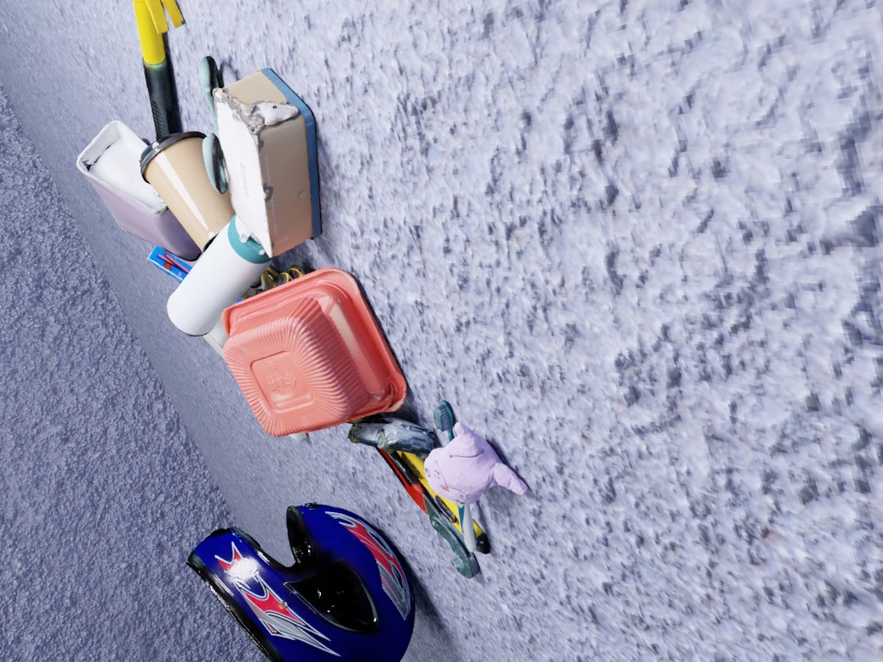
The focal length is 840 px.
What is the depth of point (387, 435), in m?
0.869
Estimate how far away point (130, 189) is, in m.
1.111
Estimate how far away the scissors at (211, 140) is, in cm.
87.5
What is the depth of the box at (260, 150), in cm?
79.6
